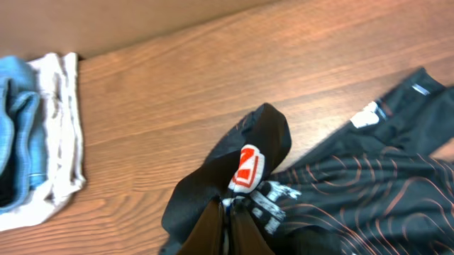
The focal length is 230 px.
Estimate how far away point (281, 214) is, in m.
0.260
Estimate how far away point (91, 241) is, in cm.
33.1
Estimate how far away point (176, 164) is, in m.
0.329
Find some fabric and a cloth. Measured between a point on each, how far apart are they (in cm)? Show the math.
Fabric: at (360, 200), depth ≈ 24.7 cm
Cloth: at (55, 69), depth ≈ 39.3 cm
Difference in the image plane ≈ 47.5 cm
Depth difference = 39.3 − 24.7 = 14.6 cm
Distance = √(difference in the image plane² + depth difference²) = √(47.5² + 14.6²) = 49.7 cm
